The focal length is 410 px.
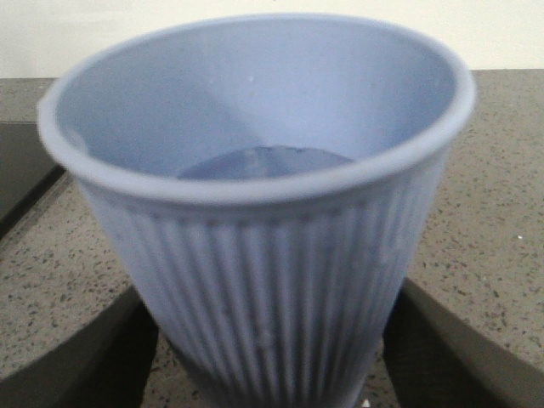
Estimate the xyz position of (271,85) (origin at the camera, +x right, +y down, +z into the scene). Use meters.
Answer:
(-0.001, -0.032, 0.121)

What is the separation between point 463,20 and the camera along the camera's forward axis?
325mm

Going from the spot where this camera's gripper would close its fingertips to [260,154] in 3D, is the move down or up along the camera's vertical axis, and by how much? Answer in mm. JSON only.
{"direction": "up", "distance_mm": 45}

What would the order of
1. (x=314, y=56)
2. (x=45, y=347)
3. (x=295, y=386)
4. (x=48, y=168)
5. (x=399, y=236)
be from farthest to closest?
(x=48, y=168)
(x=45, y=347)
(x=314, y=56)
(x=295, y=386)
(x=399, y=236)

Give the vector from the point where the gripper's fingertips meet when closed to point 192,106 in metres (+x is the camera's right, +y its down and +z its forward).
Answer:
(-0.024, -0.057, 0.001)

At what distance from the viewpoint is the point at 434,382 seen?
0.070m

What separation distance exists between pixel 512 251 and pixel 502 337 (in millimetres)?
49

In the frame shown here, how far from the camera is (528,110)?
289mm

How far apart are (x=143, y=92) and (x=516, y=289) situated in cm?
15.8

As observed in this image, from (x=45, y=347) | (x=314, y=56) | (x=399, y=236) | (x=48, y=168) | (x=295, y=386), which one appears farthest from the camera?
(x=48, y=168)

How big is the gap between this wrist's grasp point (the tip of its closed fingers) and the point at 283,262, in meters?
0.059

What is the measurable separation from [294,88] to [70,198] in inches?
7.00

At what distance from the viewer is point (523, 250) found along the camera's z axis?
0.609ft

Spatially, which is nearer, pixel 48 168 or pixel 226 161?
pixel 226 161

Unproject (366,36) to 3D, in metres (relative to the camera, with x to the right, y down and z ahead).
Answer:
(0.023, -0.039, 0.104)

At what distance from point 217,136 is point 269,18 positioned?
0.036 meters

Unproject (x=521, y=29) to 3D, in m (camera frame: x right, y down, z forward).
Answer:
(0.190, -0.128, 0.324)

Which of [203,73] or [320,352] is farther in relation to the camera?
[203,73]

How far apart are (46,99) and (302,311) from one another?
0.062 meters

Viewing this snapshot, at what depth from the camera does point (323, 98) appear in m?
0.119

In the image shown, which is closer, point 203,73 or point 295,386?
point 295,386

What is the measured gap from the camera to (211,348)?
8.2 centimetres

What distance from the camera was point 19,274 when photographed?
7.70 inches

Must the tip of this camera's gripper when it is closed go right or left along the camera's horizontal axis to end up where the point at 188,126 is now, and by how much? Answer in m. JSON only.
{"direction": "left", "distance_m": 0.026}

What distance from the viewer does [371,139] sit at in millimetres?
114

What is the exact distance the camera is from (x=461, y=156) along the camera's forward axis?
25.0 centimetres

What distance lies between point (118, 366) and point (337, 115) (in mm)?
83
